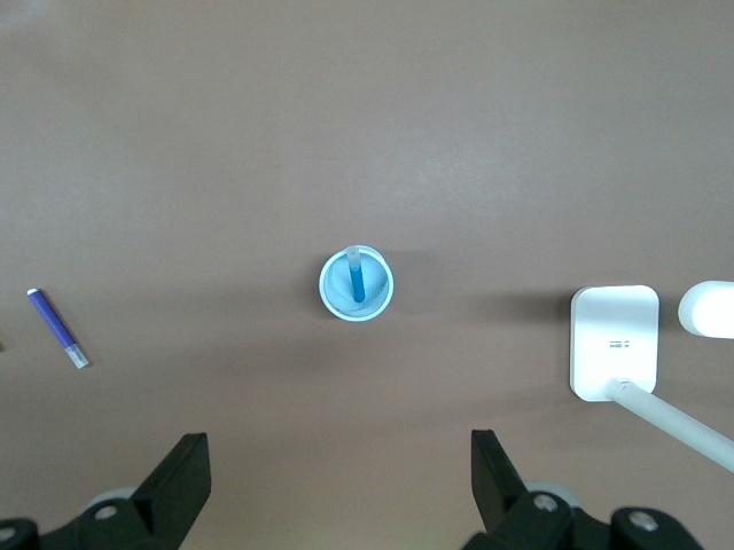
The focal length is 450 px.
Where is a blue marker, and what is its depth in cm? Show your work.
Location: (37, 297)
Endpoints: (31, 288), (83, 366)
Size in pixels = √((83 − 31)² + (366 − 288)²) = 94 px
True size ≈ 13.2 cm
Depth = focal length × true size ÷ size in pixels = 450 × 13.2 ÷ 94 = 63.2 cm
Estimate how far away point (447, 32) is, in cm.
59.2
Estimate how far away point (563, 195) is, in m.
0.62
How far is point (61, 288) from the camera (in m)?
0.64
